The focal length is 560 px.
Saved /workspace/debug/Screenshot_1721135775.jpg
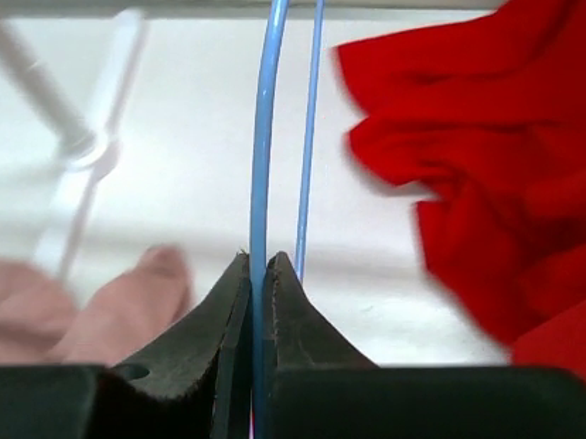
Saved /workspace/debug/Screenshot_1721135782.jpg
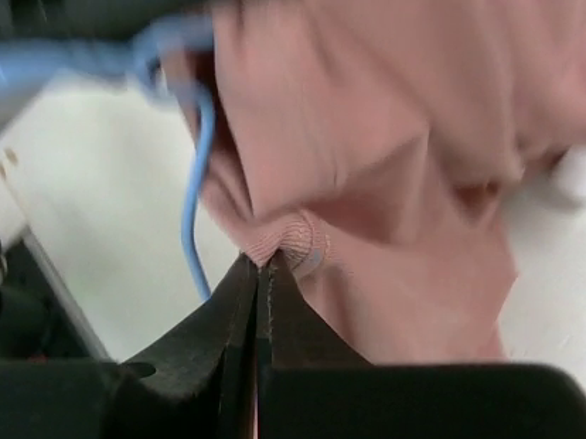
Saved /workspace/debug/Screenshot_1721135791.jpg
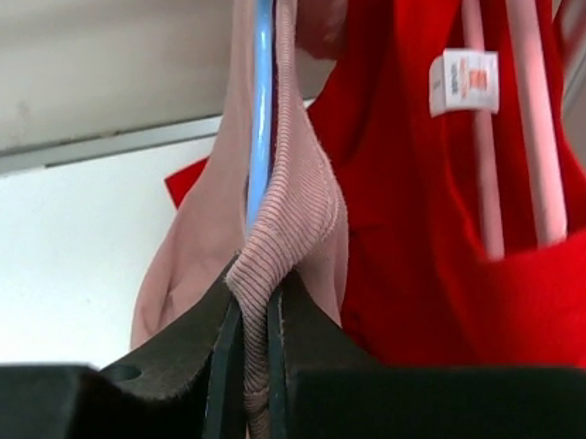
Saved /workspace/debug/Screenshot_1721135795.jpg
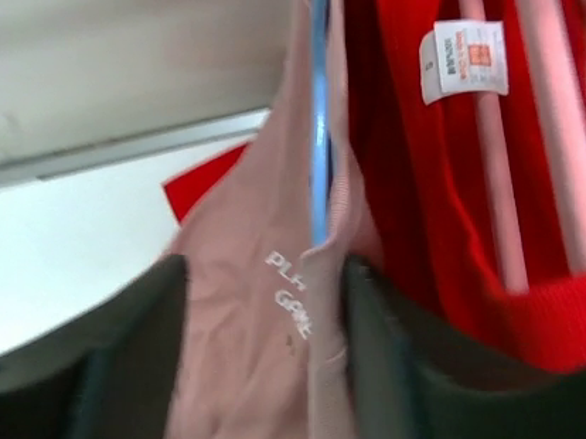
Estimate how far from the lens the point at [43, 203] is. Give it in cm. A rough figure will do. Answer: 60 cm.
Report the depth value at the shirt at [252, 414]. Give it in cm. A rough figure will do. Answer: 45 cm.
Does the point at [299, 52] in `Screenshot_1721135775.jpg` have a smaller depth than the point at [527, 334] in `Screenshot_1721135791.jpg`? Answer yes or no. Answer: No.
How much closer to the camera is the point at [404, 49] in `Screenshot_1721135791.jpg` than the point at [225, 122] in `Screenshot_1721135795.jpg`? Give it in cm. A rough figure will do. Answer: 37 cm.
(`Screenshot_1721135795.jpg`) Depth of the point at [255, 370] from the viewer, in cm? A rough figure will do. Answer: 46 cm.
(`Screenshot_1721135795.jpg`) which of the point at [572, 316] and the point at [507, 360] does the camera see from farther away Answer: The point at [572, 316].
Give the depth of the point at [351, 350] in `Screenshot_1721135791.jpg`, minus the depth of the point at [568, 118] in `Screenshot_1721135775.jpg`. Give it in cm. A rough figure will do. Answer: -38 cm.
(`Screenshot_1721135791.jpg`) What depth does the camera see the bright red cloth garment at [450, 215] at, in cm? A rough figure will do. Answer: 21 cm.
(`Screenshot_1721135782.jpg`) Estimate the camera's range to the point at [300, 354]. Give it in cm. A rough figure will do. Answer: 8 cm.
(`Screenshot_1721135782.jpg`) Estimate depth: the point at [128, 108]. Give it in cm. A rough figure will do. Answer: 58 cm.
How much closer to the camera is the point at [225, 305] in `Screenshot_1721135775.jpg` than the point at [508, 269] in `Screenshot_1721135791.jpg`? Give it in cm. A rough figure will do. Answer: 5 cm.
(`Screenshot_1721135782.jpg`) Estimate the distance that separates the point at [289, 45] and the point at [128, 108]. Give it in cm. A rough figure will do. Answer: 48 cm.
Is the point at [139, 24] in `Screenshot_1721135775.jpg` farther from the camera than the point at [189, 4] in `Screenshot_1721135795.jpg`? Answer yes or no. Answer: Yes.
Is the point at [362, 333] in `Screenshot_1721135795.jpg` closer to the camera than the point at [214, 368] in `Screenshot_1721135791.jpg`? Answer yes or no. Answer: No.
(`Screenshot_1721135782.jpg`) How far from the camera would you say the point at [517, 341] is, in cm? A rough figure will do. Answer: 35 cm.
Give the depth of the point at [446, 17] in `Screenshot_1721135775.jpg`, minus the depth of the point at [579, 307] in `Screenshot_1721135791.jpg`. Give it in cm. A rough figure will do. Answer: 46 cm.
